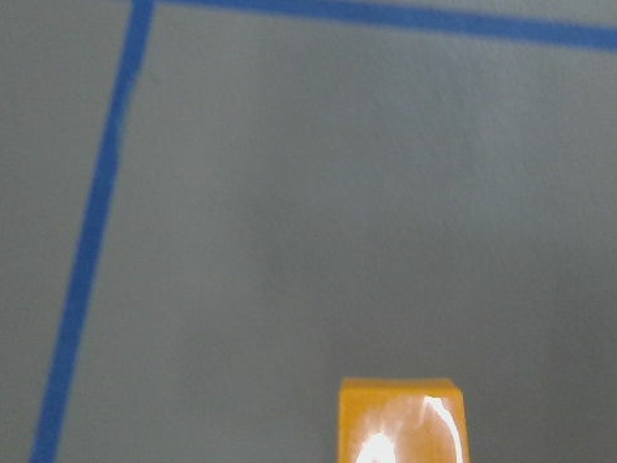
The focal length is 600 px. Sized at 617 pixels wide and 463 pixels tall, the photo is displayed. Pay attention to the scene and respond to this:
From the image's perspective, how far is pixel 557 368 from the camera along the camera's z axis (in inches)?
8.24

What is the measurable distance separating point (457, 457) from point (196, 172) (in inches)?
5.86

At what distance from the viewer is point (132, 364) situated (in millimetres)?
231

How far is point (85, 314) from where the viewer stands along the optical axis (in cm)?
23.7

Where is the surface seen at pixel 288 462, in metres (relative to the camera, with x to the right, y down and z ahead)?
(-0.007, 0.083, 0.217)

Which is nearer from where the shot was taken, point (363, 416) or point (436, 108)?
point (363, 416)

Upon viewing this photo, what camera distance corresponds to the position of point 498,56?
0.231 m

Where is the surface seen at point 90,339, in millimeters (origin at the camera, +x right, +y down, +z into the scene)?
(-82, 41, 235)

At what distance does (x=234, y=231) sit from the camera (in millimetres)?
234

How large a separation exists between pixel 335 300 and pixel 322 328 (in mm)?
11

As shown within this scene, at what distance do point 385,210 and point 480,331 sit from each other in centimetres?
5.7

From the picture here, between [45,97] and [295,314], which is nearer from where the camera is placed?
[295,314]

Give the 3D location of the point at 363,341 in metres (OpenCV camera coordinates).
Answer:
(0.020, 0.040, 0.220)

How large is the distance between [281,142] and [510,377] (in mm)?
123

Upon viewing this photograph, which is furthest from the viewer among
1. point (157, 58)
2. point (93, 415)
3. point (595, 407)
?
point (157, 58)

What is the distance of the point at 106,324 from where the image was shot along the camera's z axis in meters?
0.235

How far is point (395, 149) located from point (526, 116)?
5.1 centimetres

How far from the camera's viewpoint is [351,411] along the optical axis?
5.68 inches

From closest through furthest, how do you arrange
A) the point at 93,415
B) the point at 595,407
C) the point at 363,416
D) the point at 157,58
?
the point at 363,416
the point at 595,407
the point at 93,415
the point at 157,58

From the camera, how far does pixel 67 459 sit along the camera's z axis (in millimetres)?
229

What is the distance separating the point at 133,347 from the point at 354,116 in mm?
122

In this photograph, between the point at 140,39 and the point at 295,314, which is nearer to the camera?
the point at 295,314

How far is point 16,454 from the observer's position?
23.2 centimetres
